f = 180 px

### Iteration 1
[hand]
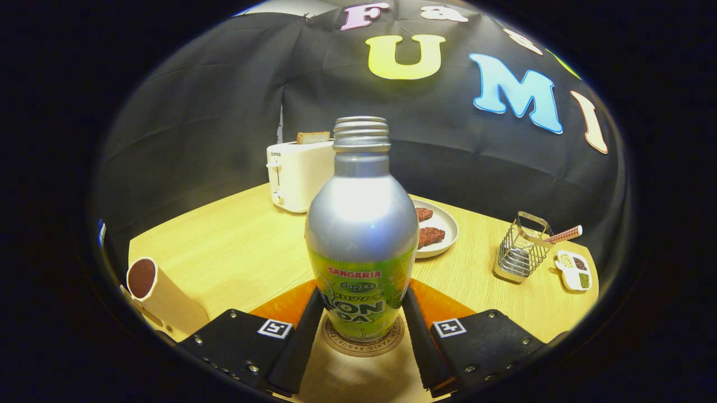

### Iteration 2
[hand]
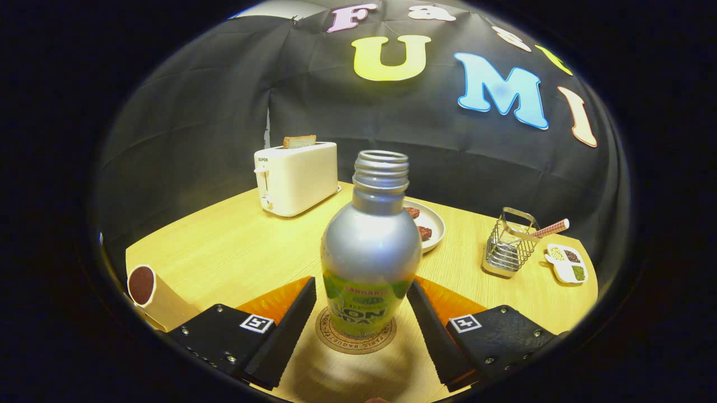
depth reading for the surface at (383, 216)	91 mm
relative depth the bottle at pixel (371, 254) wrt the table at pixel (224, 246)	-209 mm
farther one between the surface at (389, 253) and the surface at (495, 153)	The surface at (495, 153)
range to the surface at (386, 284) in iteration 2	88 mm
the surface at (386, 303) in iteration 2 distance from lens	99 mm
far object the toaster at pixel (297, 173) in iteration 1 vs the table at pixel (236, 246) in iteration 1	The toaster
